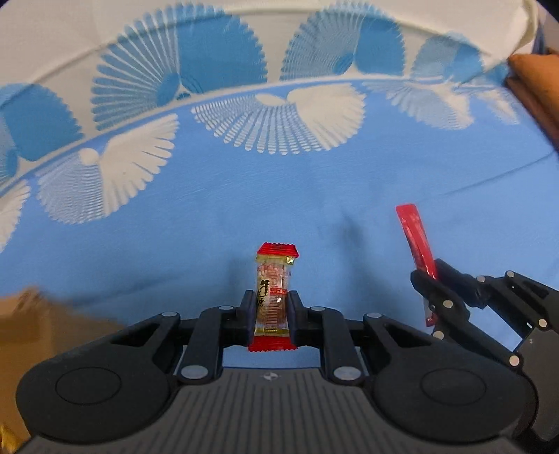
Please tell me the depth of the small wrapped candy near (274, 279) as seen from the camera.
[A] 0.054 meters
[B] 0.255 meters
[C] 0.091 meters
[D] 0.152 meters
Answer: [D]
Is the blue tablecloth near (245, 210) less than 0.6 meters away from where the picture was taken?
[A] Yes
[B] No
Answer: [A]
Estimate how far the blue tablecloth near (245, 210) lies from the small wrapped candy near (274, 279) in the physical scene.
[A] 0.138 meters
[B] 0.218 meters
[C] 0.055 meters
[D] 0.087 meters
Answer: [A]
